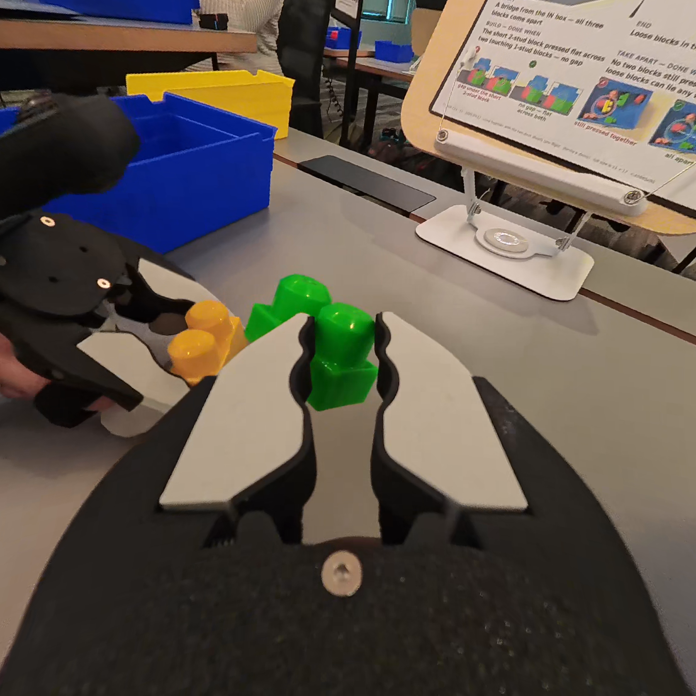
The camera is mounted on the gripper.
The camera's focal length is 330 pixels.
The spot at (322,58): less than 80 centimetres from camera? no
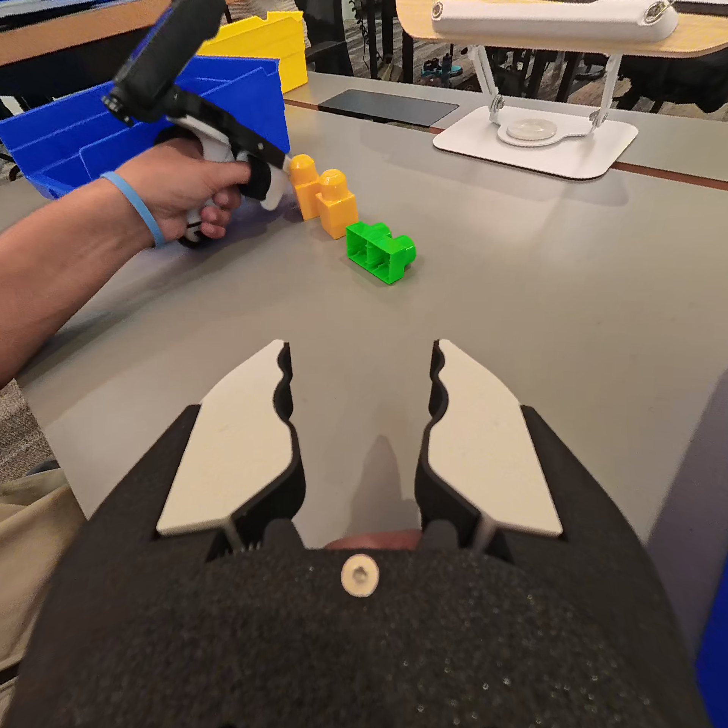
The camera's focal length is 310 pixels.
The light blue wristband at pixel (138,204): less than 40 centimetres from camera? yes
